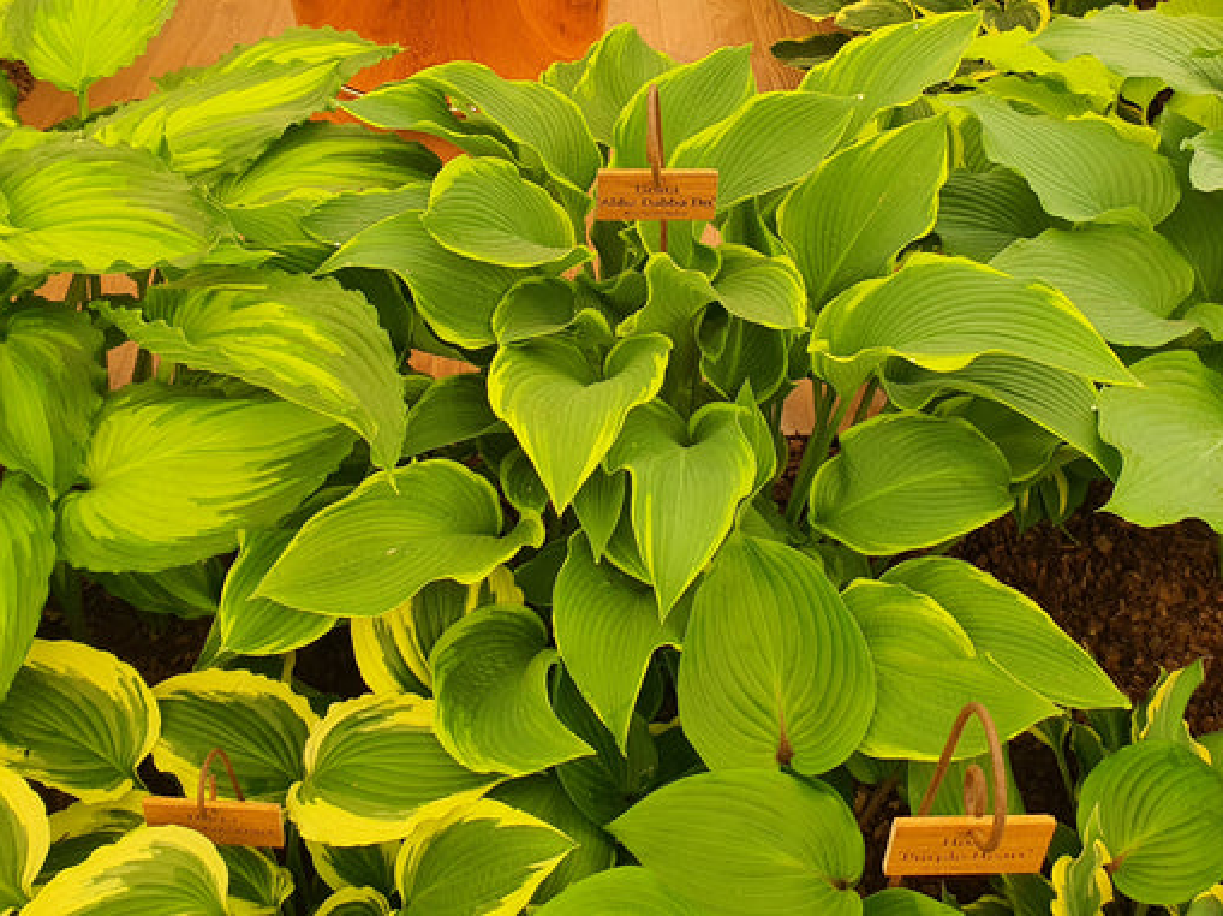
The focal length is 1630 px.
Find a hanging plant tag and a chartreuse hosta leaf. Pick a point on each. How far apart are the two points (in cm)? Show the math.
Hanging plant tag: at (967, 845), depth: about 89.8 cm
Chartreuse hosta leaf: at (955, 325), depth: about 109.6 cm
Offset in the image plane: about 28.3 cm
Depth offset = 109.6 - 89.8 = 19.8 cm
Total distance = sqrt(offset in the image plane^2 + depth offset^2) = sqrt(28.3^2 + 19.8^2) = 34.5 cm
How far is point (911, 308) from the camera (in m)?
1.128
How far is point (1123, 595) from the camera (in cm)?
135.0
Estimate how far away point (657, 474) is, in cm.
105.0
